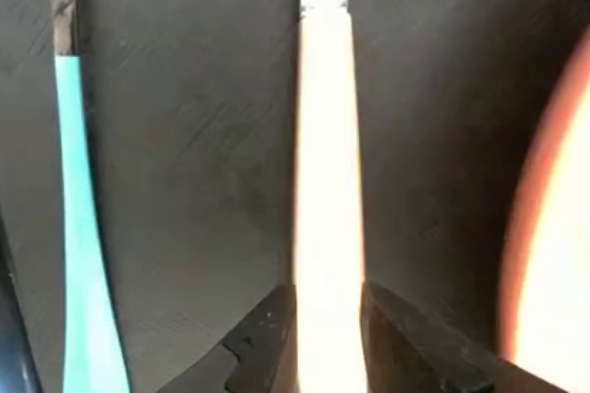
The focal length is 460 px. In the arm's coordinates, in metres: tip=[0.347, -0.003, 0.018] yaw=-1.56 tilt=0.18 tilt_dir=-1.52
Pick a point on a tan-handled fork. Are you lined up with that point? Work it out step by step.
Tan-handled fork: at (328, 180)
Going straight down, the gripper lands at: (317, 294)
Error right in the picture ≈ 0.003 m
Error up in the picture ≈ 0.027 m
Picture right, in the arm's axes = (cos(yaw), sin(yaw)) = (cos(-1.56), sin(-1.56)) = (0.011, -1.000)
Picture up, in the arm's axes = (-sin(yaw), cos(yaw)) = (1.000, 0.011)
Move = error right × picture right + error up × picture up = 0.003 × (0.011, -1.000) + 0.027 × (1.000, 0.011) = (0.027, -0.003) m
Target = tip + move = (0.347, -0.003) + (0.027, -0.003) = (0.374, -0.006) m
Distance to move = √(0.027² + (-0.003)²) = 0.027 m
Lined up (within 0.02 m)? 0.027 ≥ 0.02, so no
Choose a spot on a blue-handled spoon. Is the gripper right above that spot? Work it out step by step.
Blue-handled spoon: at (77, 222)
Going straight down, the gripper lands at: (317, 294)
Error right in the picture ≈ -0.059 m
Error up in the picture ≈ 0.017 m
Picture right, in the arm's axes = (cos(yaw), sin(yaw)) = (cos(-1.56), sin(-1.56)) = (0.011, -1.000)
Picture up, in the arm's axes = (-sin(yaw), cos(yaw)) = (1.000, 0.011)
Move = error right × picture right + error up × picture up = -0.059 × (0.011, -1.000) + 0.017 × (1.000, 0.011) = (0.016, 0.059) m
Target = tip + move = (0.347, -0.003) + (0.016, 0.059) = (0.363, 0.056) m
Distance to move = √(0.016² + 0.059²) = 0.061 m
Lined up (within 0.02 m)? 0.061 ≥ 0.02, so no
